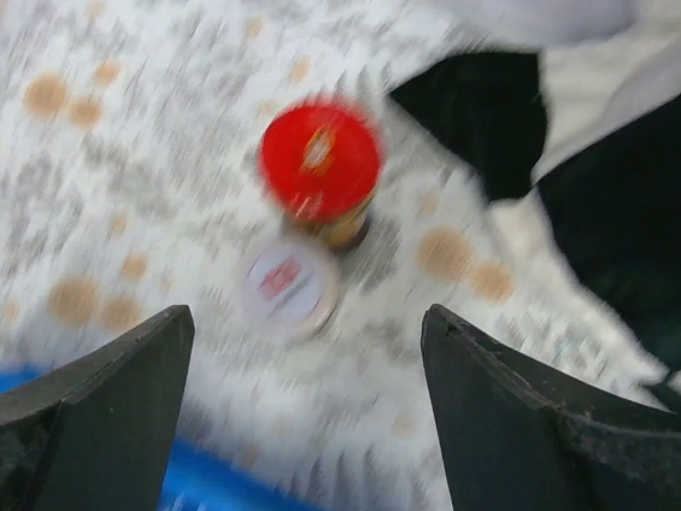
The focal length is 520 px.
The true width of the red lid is 6 centimeters.
